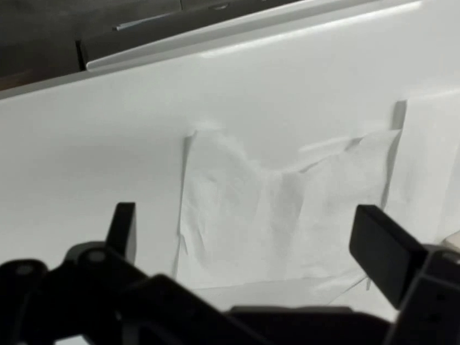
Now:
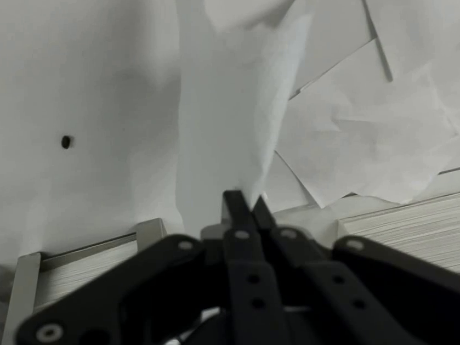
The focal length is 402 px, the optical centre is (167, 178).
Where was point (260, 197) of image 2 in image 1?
on the gripper
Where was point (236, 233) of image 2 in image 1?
on the gripper
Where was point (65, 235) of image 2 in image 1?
out of view
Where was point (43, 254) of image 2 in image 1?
out of view
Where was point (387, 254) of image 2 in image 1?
on the gripper
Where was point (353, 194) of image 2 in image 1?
out of view
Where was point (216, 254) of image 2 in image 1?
on the gripper
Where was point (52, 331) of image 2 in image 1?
on the gripper
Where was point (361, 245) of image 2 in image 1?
on the gripper
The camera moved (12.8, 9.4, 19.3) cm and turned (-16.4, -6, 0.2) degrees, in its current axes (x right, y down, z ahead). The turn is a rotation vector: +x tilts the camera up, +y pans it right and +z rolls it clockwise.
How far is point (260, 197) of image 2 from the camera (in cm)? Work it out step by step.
In image 1: it moves with the camera, so can't triangulate
Depth by eye ~ 15.9 cm
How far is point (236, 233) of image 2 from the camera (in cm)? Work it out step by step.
In image 1: it moves with the camera, so can't triangulate
Depth by eye ~ 12.7 cm
